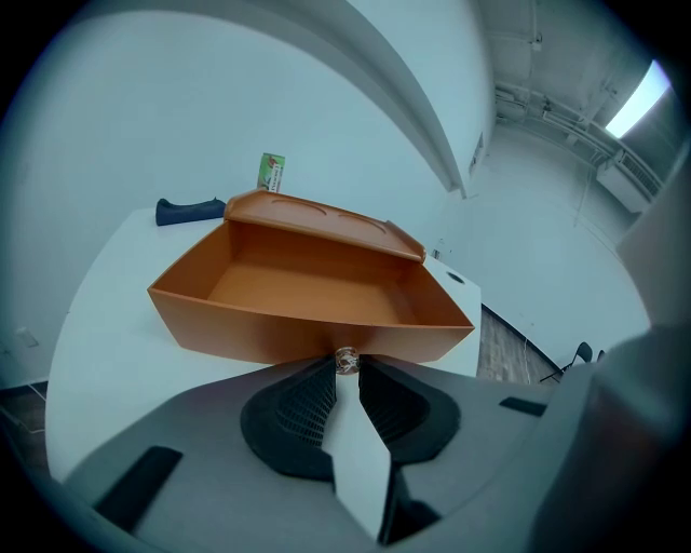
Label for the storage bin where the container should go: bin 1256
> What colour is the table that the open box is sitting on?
The table is white.
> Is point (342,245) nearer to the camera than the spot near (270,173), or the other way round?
point (342,245)
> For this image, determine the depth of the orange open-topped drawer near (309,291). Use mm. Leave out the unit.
166
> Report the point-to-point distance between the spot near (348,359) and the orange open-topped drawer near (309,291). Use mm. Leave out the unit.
86
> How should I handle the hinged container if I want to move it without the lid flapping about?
Close the lid first, then lift from underneath.
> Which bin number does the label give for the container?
The label gives bin 1256.
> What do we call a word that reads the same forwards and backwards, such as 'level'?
It is called a palindrome.
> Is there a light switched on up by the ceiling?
Yes, there is.
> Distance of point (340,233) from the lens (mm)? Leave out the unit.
176
